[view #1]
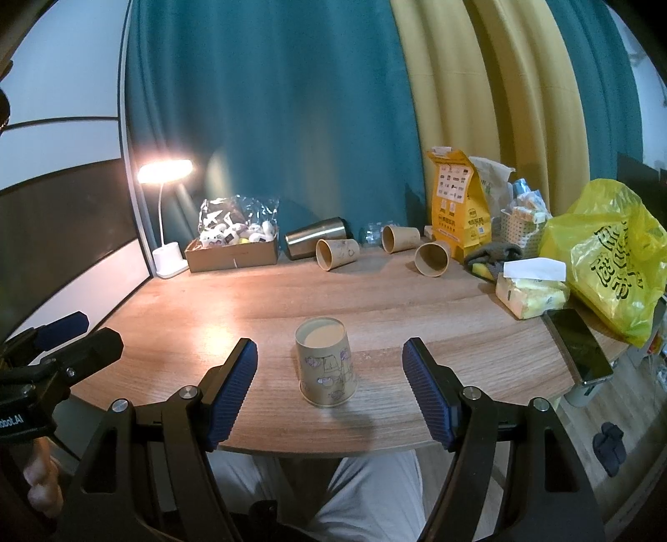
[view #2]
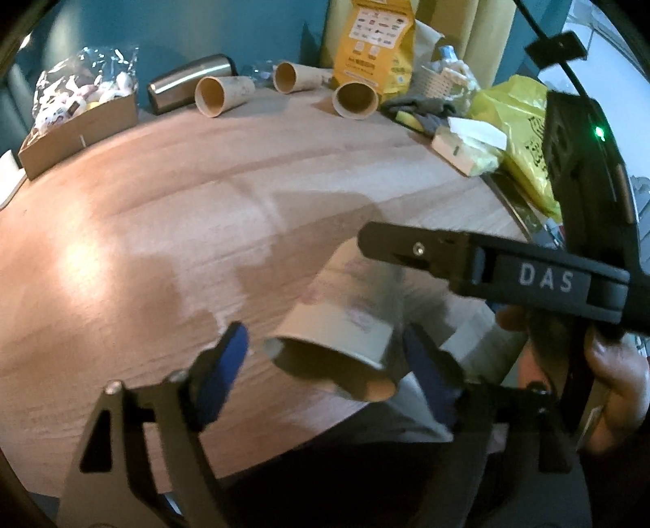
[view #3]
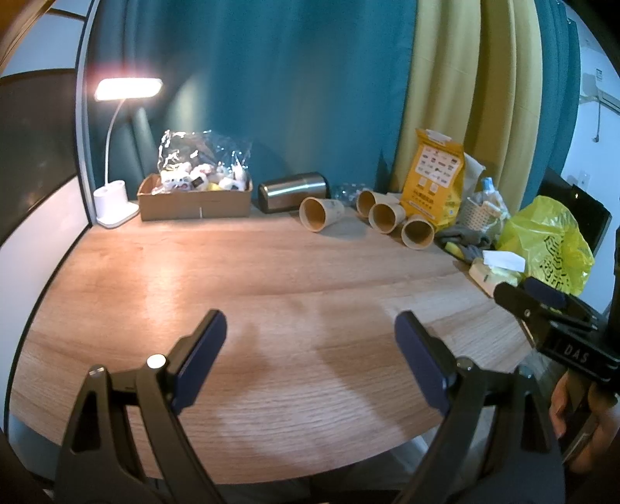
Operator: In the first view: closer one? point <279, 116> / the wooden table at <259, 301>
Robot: Point <279, 116> and the wooden table at <259, 301> differ in depth, and the closer of them is the wooden table at <259, 301>.
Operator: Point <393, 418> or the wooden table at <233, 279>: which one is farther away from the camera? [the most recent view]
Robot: Comparing the wooden table at <233, 279> and point <393, 418>, the more distant object is the wooden table at <233, 279>.
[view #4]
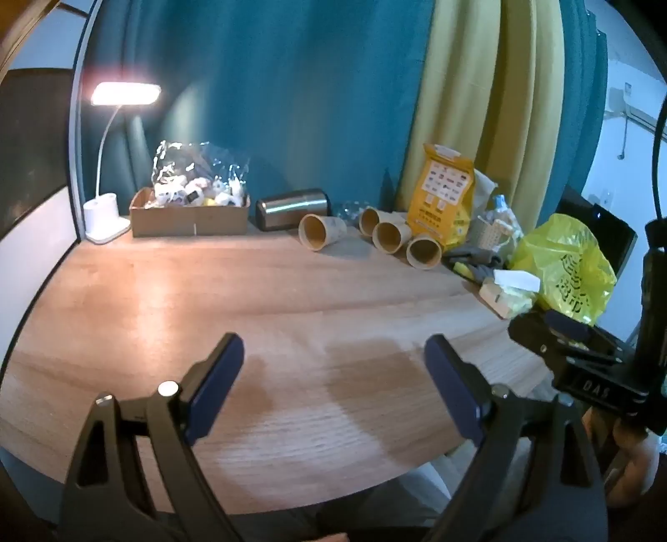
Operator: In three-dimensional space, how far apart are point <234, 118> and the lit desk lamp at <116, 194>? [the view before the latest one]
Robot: The vector from point <234, 118> to the lit desk lamp at <116, 194> has a length of 0.324 m.
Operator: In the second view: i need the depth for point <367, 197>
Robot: The distance between the lens and point <367, 197> is 0.260 m.
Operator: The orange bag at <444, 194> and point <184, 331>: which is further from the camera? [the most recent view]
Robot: Out of the orange bag at <444, 194> and point <184, 331>, the one further from the camera is the orange bag at <444, 194>.
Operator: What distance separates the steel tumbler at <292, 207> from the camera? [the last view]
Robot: Relative to the camera, the steel tumbler at <292, 207> sits at a depth of 0.538 m.
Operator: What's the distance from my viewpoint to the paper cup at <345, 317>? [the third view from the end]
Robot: The distance from the camera to the paper cup at <345, 317> comes out to 0.105 m.
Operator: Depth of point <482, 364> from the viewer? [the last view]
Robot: The estimated depth of point <482, 364> from the camera is 0.321 m.
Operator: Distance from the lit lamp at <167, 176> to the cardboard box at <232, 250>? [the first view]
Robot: The segment joining the cardboard box at <232, 250> and the lit lamp at <167, 176> has a length of 0.280 m.
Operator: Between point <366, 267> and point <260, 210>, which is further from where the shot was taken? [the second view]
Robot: For point <260, 210> versus point <366, 267>, the deeper object is point <260, 210>.
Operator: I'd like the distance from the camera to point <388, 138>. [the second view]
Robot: The estimated depth of point <388, 138> from the camera is 0.358 m.
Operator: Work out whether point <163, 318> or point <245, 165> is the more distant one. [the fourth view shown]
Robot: Seen from the camera, of point <163, 318> and point <245, 165> the further one is point <245, 165>.
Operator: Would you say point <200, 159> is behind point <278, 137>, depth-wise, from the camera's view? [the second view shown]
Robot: No.
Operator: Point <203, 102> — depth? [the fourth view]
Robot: Measured from the camera, point <203, 102> is 0.402 m away.
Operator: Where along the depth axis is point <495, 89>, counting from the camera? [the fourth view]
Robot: In camera coordinates, point <495, 89> has a depth of 0.542 m.
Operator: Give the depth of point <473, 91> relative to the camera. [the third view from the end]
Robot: The distance from the camera to point <473, 91> comes out to 0.354 m.
